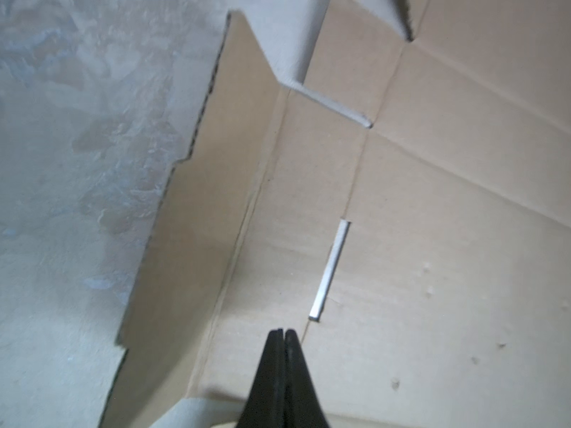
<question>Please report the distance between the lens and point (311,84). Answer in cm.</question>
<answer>12.8 centimeters</answer>
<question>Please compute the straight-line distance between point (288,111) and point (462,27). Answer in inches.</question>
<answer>4.7 inches</answer>
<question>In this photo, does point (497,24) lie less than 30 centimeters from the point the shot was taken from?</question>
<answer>yes</answer>
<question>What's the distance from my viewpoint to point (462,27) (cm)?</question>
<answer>14.2 centimeters</answer>
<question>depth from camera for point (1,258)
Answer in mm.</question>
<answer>109 millimeters</answer>
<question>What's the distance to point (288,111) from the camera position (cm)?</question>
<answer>12.6 centimeters</answer>
